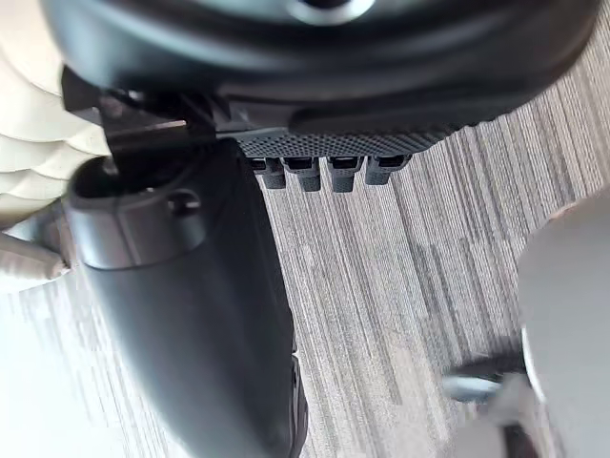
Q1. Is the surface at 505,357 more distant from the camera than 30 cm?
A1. Yes

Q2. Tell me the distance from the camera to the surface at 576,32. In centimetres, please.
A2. 4.6 cm

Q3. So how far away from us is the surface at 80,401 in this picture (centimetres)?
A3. 96.8 cm

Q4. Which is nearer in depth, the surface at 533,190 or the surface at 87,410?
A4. The surface at 533,190

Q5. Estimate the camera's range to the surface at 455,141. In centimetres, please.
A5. 54.8 cm

